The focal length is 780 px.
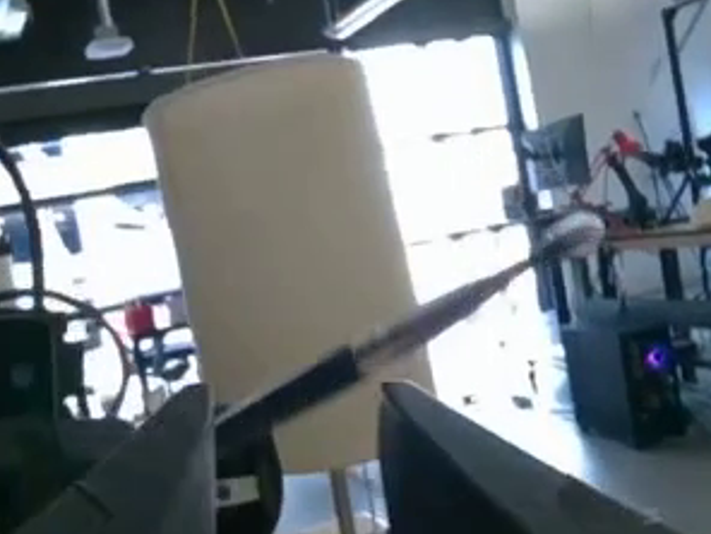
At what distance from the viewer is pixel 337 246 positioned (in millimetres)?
477

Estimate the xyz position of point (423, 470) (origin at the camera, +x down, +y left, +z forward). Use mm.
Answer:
(22, -7, 88)

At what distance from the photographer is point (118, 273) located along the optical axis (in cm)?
430.8

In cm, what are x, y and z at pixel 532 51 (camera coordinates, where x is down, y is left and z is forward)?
(-126.8, -101.3, 485.1)

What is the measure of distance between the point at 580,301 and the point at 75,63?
118.09 inches

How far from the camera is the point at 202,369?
19.82 inches

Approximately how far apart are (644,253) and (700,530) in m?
1.592

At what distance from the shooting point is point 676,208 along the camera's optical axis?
12.240 ft

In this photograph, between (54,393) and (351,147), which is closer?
(54,393)

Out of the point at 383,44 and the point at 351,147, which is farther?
the point at 383,44

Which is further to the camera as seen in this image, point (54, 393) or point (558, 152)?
point (558, 152)

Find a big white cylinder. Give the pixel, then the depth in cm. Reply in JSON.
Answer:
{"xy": [277, 224], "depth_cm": 46.8}

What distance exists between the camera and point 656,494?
9.516ft

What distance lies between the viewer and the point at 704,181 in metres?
3.641

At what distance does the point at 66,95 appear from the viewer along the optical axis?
429.0cm

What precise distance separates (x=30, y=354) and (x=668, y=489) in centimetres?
302.1

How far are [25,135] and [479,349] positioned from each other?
2937 mm

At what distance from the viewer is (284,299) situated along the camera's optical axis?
471 millimetres
